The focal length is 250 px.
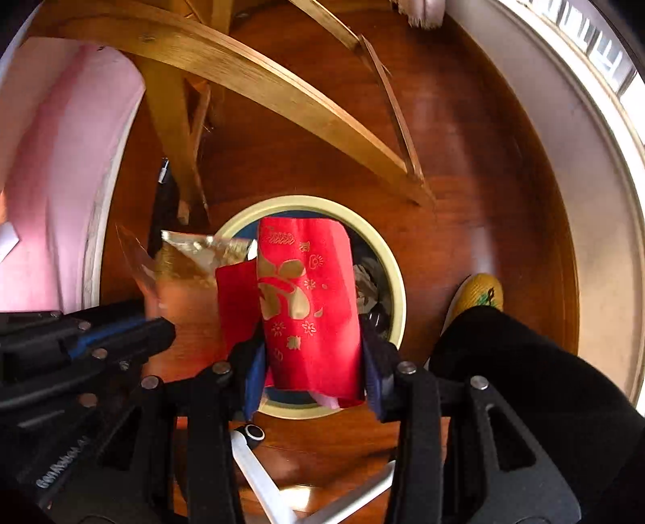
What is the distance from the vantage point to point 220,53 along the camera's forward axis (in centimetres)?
12.5

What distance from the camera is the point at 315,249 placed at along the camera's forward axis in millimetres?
120

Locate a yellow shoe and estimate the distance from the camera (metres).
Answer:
(480, 294), 0.375 metres

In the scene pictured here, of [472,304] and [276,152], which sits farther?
[276,152]

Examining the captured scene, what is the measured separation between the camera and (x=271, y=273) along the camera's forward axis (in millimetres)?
115

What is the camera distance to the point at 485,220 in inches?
17.62

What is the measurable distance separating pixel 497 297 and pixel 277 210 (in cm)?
41.7

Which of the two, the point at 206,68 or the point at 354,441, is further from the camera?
the point at 354,441

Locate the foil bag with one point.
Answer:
(182, 266)

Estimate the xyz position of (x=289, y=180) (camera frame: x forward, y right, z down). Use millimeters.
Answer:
(558, -60, -170)

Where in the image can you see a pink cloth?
(53, 161)

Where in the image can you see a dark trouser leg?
(524, 363)

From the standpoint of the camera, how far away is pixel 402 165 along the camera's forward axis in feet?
1.082

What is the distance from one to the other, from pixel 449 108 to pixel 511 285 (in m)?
0.469

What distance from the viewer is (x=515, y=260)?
418 millimetres

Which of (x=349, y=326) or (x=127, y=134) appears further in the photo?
(x=127, y=134)

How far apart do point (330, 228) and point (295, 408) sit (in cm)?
20.9

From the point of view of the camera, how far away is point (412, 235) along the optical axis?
0.481 m

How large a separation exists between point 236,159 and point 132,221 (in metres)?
0.314

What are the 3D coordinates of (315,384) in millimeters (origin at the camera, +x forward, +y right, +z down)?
(89, 0, 52)

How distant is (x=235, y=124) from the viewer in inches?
24.75
